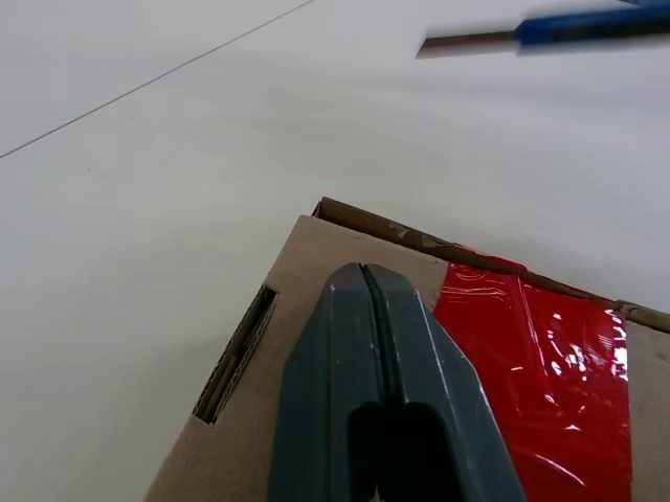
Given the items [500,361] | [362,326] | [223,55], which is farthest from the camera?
[223,55]

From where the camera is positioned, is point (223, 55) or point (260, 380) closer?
point (260, 380)

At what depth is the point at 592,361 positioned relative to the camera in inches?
3.86

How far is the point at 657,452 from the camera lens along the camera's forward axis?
3.65 inches

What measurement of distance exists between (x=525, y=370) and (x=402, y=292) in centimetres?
3.8

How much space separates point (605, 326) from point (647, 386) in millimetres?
17

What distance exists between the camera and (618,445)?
86mm

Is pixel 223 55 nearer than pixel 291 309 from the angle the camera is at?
No

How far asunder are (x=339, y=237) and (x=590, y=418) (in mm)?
73

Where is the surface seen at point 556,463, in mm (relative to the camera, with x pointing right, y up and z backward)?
(45, -43, -83)

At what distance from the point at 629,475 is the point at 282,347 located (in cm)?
7.7

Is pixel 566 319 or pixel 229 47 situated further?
pixel 229 47

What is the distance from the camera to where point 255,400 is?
3.30 inches

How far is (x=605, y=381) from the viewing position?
0.10 meters

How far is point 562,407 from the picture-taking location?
0.295 ft

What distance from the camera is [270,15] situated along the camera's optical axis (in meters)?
0.33

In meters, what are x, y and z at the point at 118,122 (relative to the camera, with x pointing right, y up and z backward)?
(-0.121, 0.073, -0.228)

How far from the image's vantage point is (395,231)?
12.3 cm

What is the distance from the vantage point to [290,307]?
0.10 metres

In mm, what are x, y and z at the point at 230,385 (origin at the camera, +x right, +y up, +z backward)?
(-22, -28, -85)

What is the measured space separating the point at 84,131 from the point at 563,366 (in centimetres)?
24.6

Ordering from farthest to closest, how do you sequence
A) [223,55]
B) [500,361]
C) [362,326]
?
[223,55]
[500,361]
[362,326]
